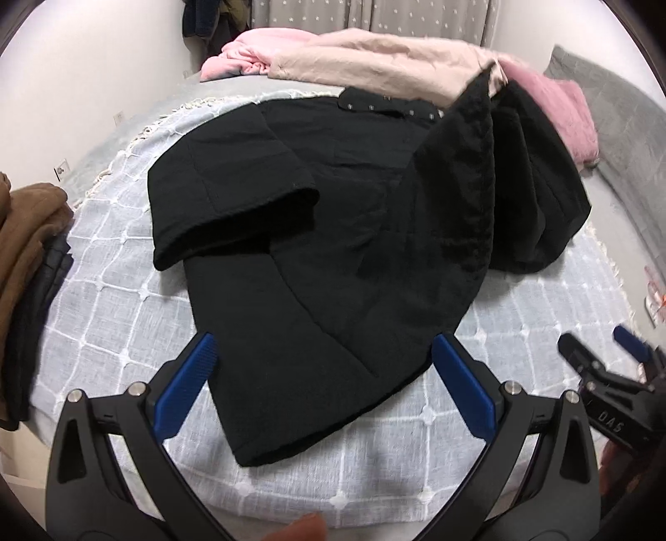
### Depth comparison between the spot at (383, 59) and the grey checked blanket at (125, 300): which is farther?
the spot at (383, 59)

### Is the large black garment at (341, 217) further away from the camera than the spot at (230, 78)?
nope

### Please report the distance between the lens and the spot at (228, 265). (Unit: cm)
19.6 cm

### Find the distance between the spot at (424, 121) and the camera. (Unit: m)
0.398 m

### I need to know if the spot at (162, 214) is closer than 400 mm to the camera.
yep

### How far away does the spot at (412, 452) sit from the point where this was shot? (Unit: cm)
13.1 cm

